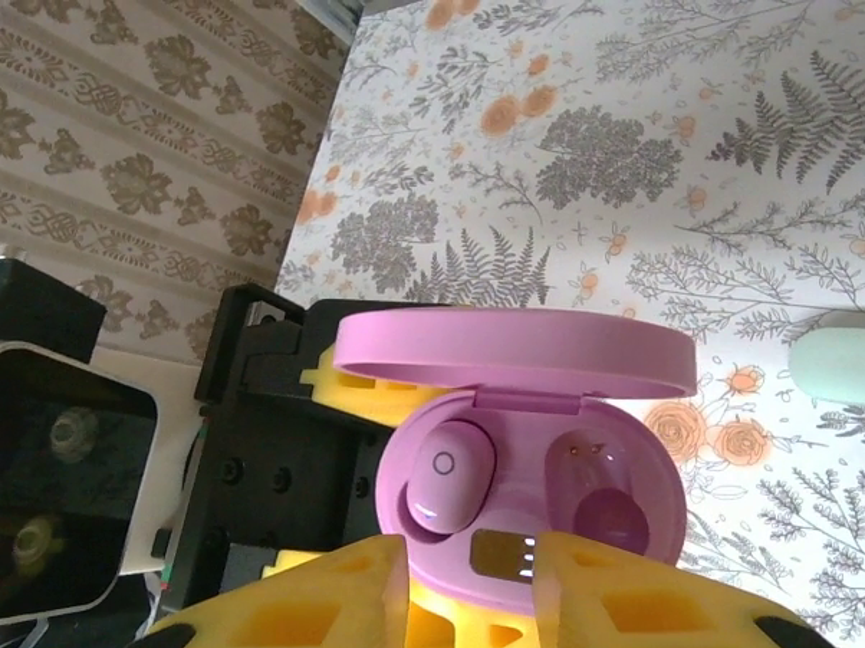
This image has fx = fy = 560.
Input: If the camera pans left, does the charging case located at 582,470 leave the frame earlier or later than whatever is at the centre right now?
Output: earlier
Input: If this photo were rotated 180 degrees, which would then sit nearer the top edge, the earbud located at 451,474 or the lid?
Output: the earbud
